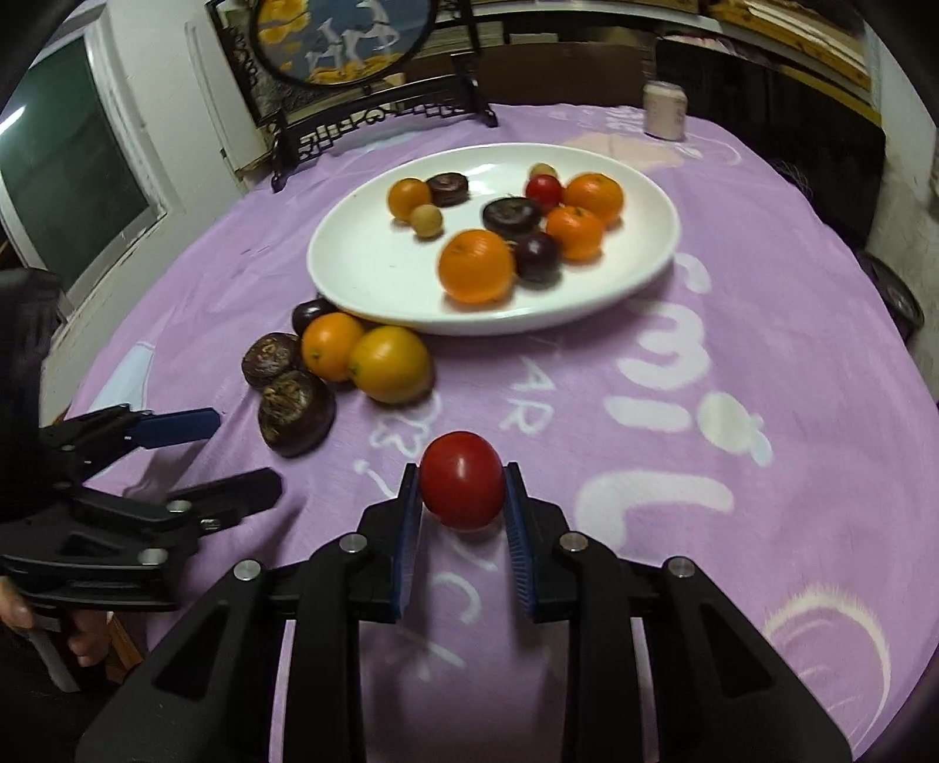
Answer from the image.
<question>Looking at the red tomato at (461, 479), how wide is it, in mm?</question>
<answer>27 millimeters</answer>
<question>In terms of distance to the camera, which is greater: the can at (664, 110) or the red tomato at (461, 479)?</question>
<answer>The can</answer>
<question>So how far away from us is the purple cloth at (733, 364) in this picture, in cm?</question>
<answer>15.1 centimeters</answer>
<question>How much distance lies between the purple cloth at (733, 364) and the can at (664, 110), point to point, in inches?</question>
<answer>17.6 inches</answer>
